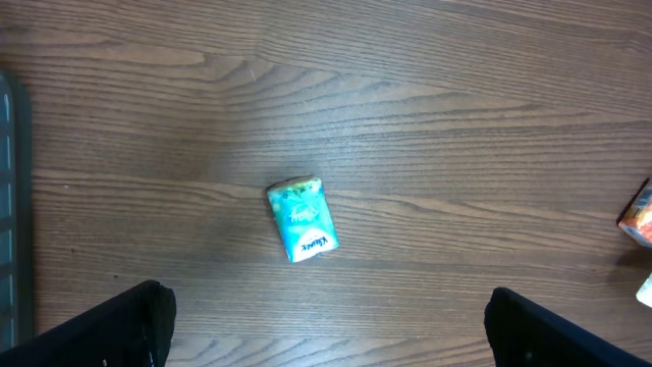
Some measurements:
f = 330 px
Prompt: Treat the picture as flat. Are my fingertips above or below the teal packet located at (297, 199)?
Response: The fingertips appear below the teal packet located at (297, 199) in the picture.

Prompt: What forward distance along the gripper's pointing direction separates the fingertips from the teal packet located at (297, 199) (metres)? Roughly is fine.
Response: To be level with the teal packet located at (297, 199), the gripper must still advance 0.20 metres.

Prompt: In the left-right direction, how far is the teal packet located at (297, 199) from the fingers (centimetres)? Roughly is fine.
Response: The lateral move that lines the hand up with the teal packet located at (297, 199) is 3 centimetres to the left.

